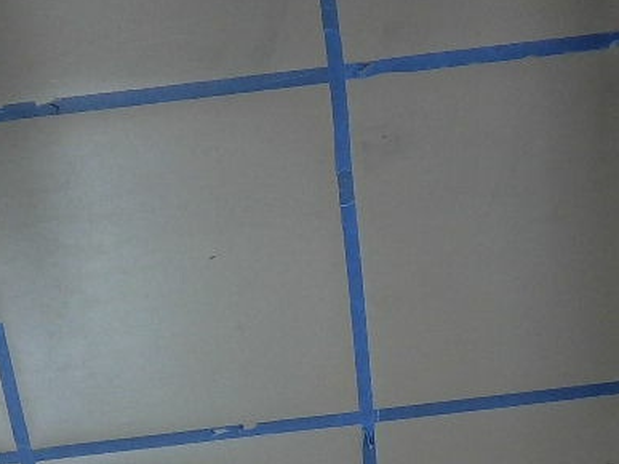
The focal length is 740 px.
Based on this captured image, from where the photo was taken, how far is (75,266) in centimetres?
49.5

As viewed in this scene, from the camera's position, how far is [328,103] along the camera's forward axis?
1.571 ft

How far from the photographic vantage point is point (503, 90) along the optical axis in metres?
0.482

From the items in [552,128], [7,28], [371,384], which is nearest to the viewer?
[7,28]

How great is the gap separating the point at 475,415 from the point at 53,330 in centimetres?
30.4

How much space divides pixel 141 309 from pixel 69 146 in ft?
0.387

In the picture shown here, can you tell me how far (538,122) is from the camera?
488 mm

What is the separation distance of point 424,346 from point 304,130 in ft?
0.565

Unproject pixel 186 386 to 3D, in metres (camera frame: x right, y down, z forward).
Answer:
(-0.087, 0.109, 0.518)

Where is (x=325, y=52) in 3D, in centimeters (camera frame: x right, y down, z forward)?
(1.0, -11.3, 47.1)

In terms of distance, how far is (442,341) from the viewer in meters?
0.520

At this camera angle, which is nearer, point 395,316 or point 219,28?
point 219,28

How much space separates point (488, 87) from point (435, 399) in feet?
0.717

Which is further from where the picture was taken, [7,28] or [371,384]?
[371,384]

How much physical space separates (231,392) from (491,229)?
0.698ft

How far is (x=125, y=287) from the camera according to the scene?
0.500 m

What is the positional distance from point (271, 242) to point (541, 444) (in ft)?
0.816

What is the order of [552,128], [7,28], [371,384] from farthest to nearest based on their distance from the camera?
[371,384], [552,128], [7,28]

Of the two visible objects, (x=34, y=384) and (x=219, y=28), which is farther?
(x=34, y=384)

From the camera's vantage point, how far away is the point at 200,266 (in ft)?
1.638

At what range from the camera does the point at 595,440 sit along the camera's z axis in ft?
1.783

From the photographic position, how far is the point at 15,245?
49.0 cm

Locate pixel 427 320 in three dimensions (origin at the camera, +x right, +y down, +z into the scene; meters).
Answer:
(0.082, 0.062, 0.516)
